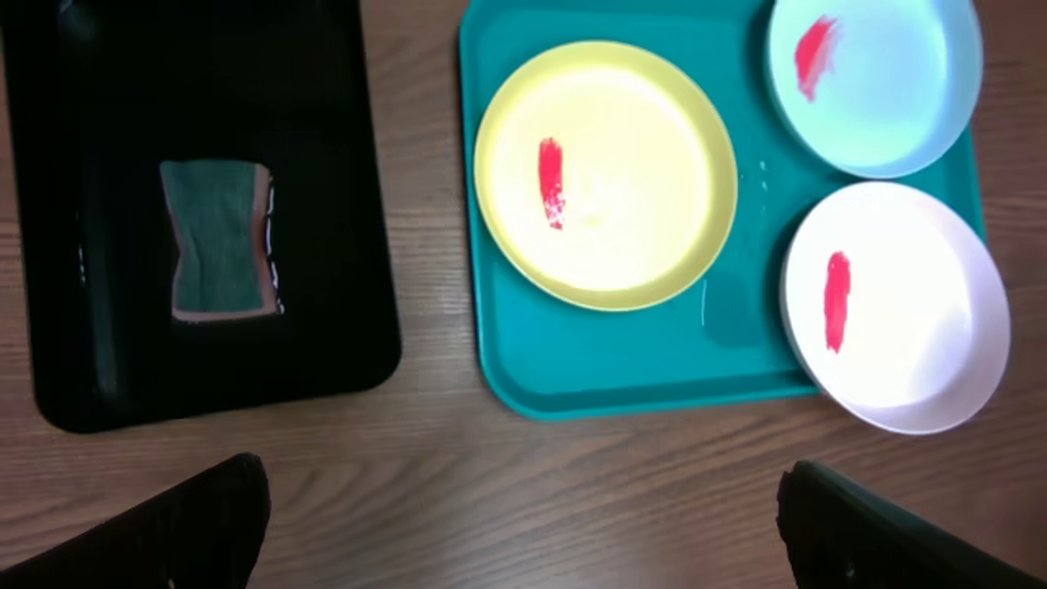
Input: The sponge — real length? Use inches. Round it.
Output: 4
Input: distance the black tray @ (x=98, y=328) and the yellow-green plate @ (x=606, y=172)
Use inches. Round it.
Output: 13
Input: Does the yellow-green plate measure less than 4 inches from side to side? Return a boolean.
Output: False
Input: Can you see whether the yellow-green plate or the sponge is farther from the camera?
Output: yellow-green plate
